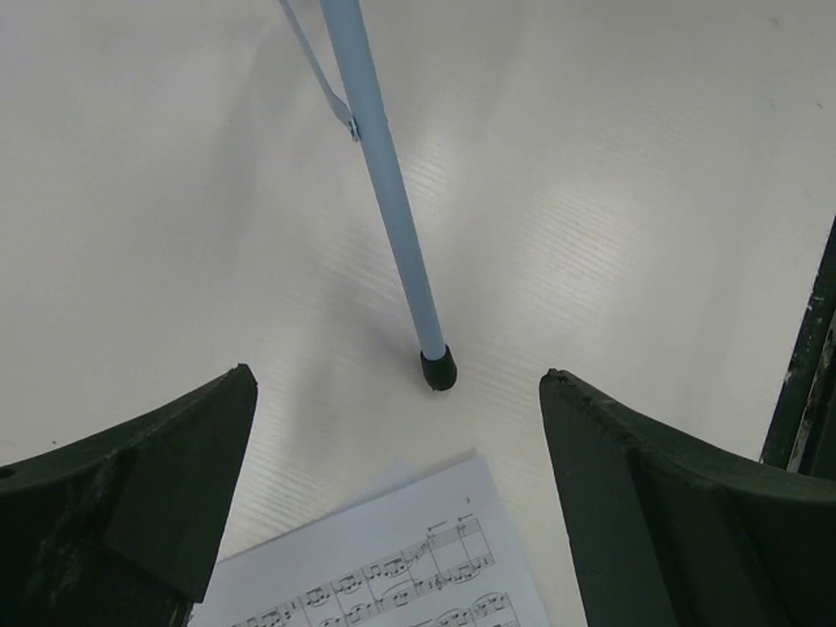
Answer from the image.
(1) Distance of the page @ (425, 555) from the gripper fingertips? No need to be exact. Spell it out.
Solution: seven inches
